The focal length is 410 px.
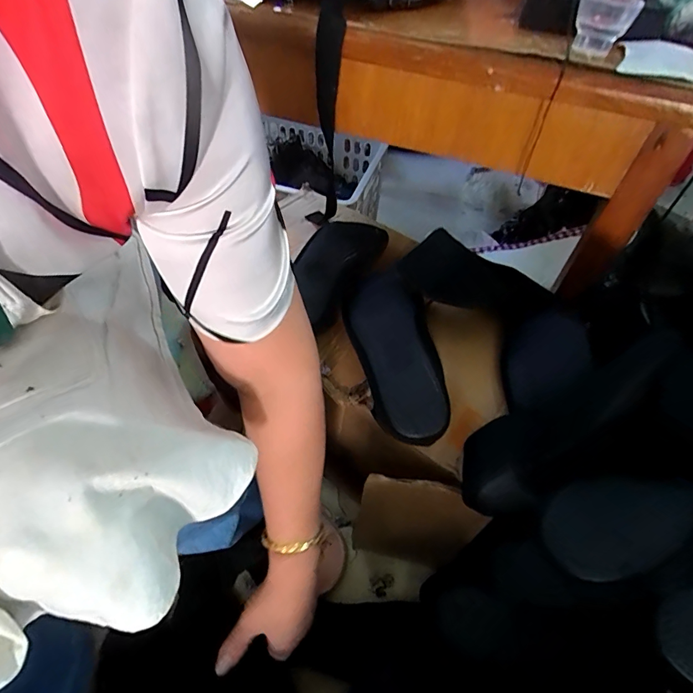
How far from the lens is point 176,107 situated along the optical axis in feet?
0.589

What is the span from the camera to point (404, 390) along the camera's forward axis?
1.345 ft

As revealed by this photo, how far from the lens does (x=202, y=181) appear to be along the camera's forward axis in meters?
0.214

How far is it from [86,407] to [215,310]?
97 mm

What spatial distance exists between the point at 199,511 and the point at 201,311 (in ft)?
0.477

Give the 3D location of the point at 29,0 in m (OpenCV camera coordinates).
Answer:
(-0.110, -0.121, 0.143)

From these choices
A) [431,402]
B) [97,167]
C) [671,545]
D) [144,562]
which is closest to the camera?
[97,167]

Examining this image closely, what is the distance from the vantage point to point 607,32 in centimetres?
41.5

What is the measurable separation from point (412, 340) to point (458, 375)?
9.8cm

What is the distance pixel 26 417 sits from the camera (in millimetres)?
233

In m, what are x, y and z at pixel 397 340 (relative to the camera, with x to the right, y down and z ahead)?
(0.053, -0.006, 0.431)

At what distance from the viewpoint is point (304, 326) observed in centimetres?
34.4

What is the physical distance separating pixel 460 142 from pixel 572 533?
416mm

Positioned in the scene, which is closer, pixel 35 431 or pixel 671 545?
pixel 35 431

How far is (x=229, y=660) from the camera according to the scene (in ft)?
1.318

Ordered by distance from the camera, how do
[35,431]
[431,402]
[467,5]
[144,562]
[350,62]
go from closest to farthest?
[35,431]
[144,562]
[431,402]
[350,62]
[467,5]

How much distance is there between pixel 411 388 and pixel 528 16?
471 millimetres

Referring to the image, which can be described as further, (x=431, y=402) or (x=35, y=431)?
(x=431, y=402)

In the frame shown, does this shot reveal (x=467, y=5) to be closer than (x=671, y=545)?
No

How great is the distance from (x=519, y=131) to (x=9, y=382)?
0.502m

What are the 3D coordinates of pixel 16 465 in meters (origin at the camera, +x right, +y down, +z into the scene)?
(-0.175, 0.063, 0.218)

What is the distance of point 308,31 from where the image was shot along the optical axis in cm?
46.3

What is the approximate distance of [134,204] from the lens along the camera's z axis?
0.670ft
